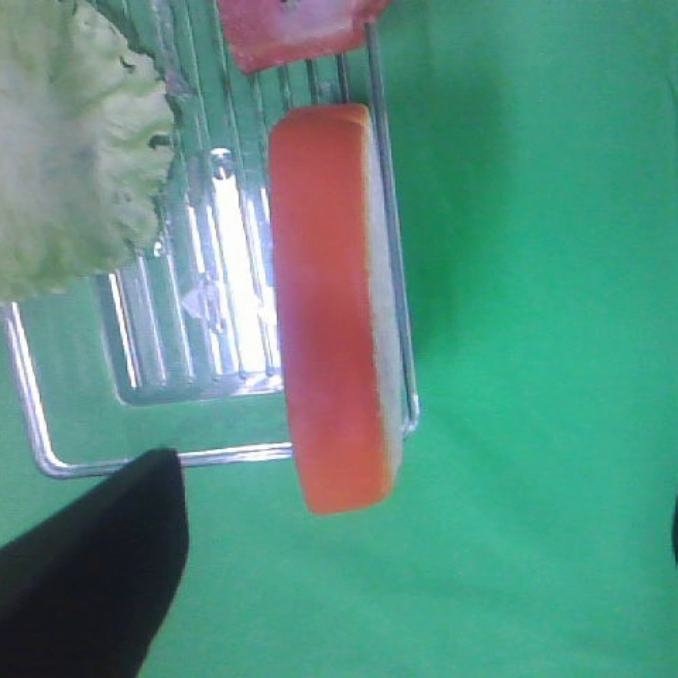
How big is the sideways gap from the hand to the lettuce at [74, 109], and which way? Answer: left: 12.4 cm
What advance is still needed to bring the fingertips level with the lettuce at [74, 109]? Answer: ~16.9 cm
